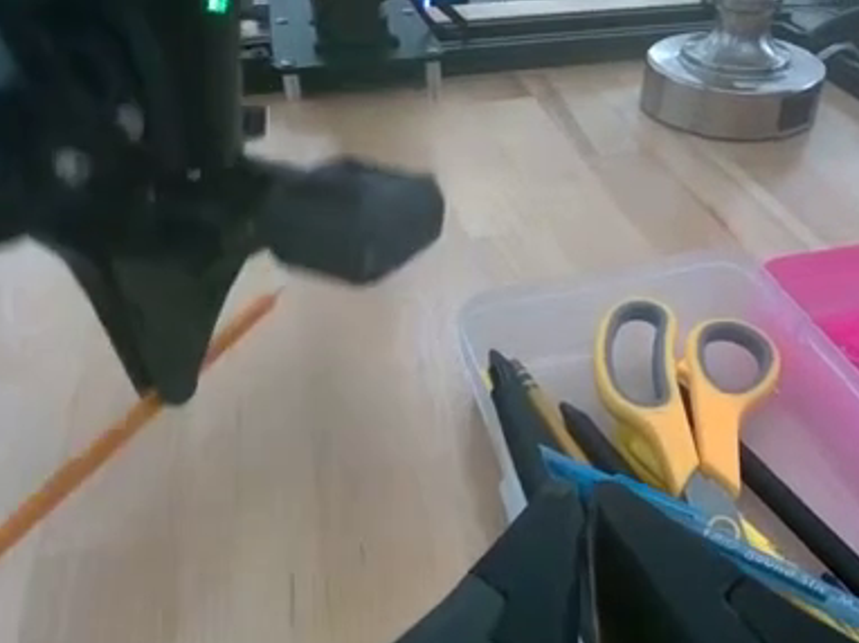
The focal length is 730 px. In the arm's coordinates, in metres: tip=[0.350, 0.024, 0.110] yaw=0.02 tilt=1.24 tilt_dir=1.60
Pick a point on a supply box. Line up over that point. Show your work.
Supply box: pixel (480, 336)
Going straight down, the gripper lands: below the image
Offset right in the image: about -0.029 m
Offset up in the image: about 0.178 m
Image right, in the arm's axes = (cos(yaw), sin(yaw)) = (cos(0.02), sin(0.02)) = (1.000, 0.020)
Image up, in the arm's axes = (-sin(yaw), cos(yaw)) = (-0.020, 1.000)
Move = offset right * image right + offset up * image up = -0.029 * (1.000, 0.020) + 0.178 * (-0.020, 1.000) = (-0.033, 0.177) m
Target = tip + move = (0.350, 0.024) + (-0.033, 0.177) = (0.317, 0.201) m
Length of the move = sqrt((-0.033)^2 + 0.177^2) = 0.180 m
Lined up before moving (within 0.02 m)? 0.180 >= 0.02, so no
